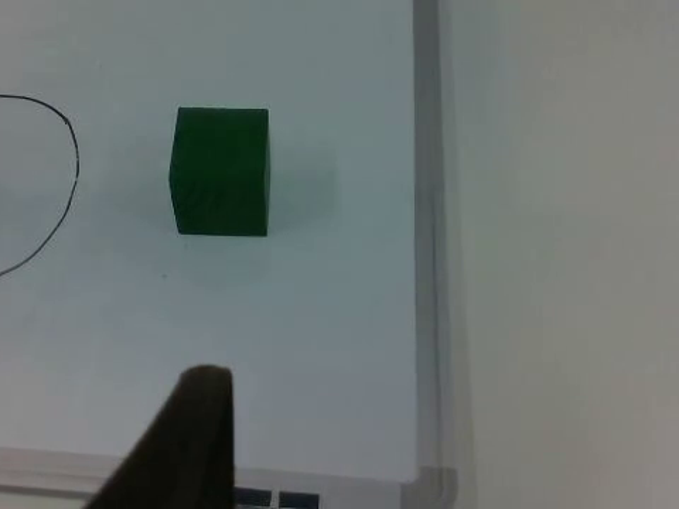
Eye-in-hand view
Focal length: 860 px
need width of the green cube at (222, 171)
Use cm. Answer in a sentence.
The real width of the green cube at (222, 171) is roughly 5 cm.
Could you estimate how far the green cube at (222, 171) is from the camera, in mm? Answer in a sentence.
The camera is separated from the green cube at (222, 171) by 429 mm.
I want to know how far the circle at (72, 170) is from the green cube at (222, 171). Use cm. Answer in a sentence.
The segment joining the circle at (72, 170) and the green cube at (222, 171) has a length of 12 cm.
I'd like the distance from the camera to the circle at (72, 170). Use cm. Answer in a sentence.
The z-distance from the camera to the circle at (72, 170) is 50 cm.
